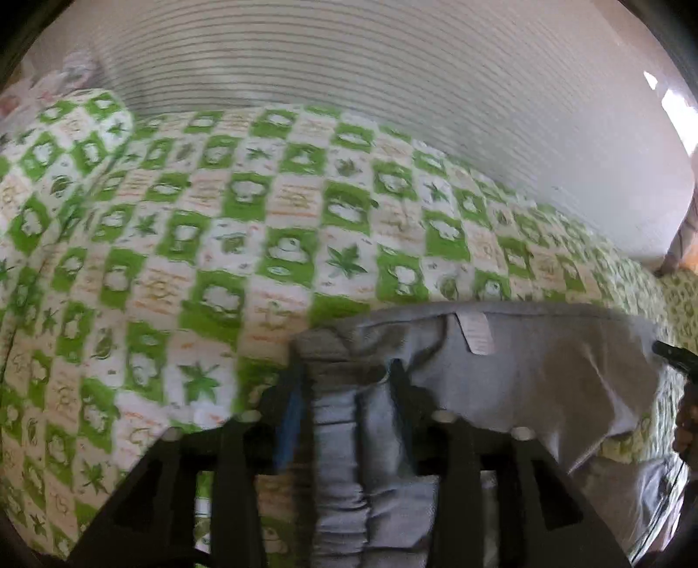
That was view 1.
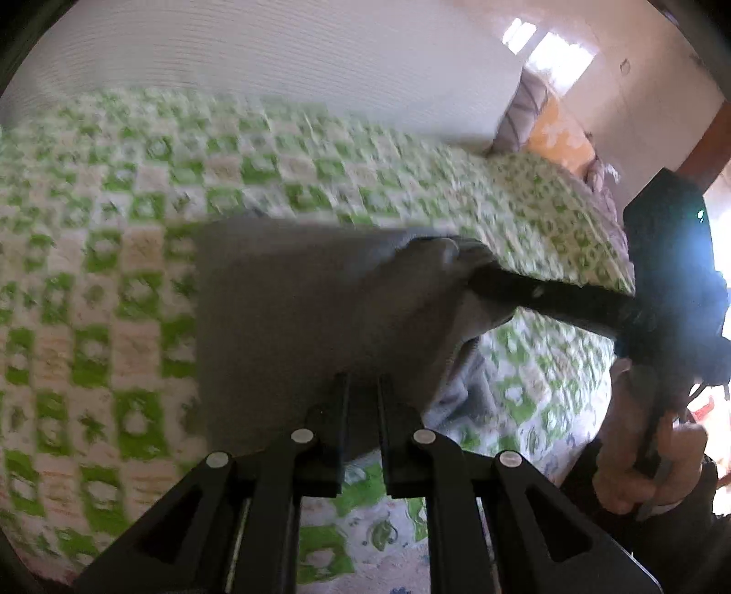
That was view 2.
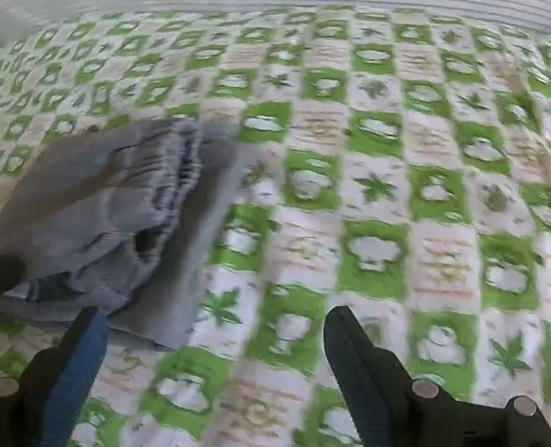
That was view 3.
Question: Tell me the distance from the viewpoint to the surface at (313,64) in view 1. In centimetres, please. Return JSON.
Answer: {"estimate_cm": 18.7}

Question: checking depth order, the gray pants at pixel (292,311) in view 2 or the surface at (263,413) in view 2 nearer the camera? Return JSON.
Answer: {"estimate": "surface at (263,413) in view 2"}

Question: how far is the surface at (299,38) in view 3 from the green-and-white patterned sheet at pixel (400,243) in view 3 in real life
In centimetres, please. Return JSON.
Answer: {"estimate_cm": 22.1}

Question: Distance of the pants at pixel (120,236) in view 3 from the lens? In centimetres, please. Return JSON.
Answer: {"estimate_cm": 17.8}

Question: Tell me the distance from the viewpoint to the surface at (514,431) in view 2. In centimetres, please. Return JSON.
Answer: {"estimate_cm": 19.3}

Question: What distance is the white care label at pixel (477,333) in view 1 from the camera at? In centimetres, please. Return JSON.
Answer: {"estimate_cm": 16.6}

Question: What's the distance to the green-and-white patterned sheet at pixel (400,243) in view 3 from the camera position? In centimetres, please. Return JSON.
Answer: {"estimate_cm": 18.9}

